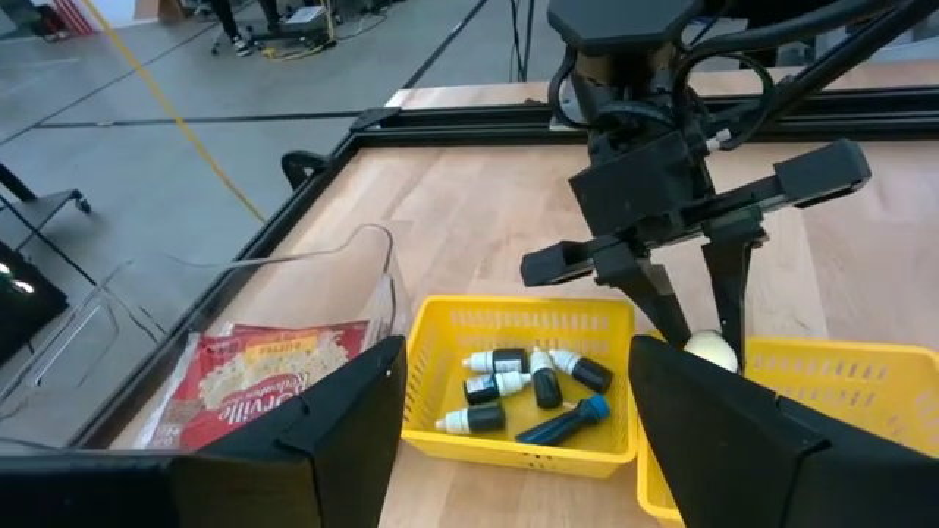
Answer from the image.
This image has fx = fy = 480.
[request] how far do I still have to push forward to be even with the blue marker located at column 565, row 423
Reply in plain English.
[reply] Along the tool axis, the blue marker located at column 565, row 423 sits beyond the tool tip by 6.4 in.
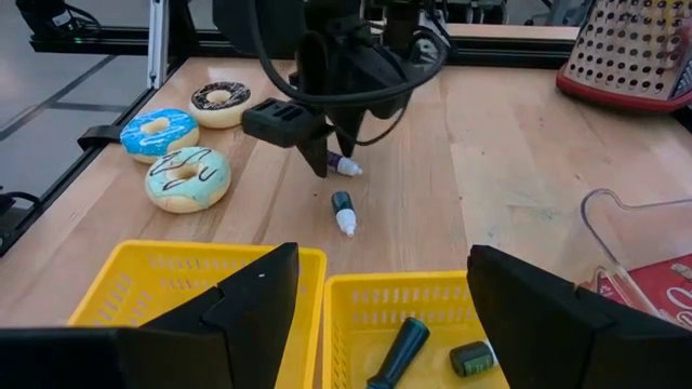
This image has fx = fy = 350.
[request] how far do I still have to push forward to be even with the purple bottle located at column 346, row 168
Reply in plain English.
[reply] Along the tool axis, the purple bottle located at column 346, row 168 sits beyond the tool tip by 10.7 in.
